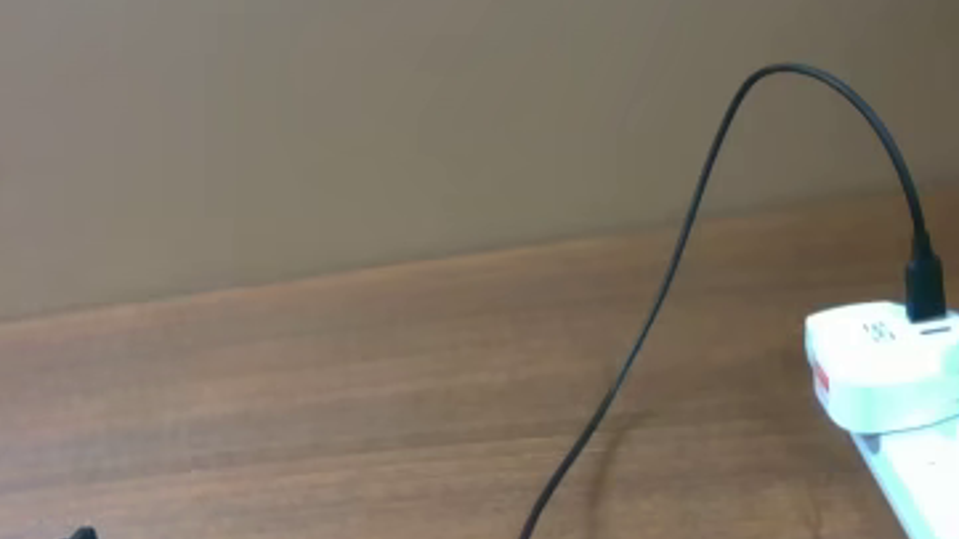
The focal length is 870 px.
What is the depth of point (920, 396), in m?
0.329
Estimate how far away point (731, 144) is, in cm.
59.7
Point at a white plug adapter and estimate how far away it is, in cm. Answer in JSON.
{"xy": [907, 373], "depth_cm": 32.8}
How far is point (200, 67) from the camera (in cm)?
59.5
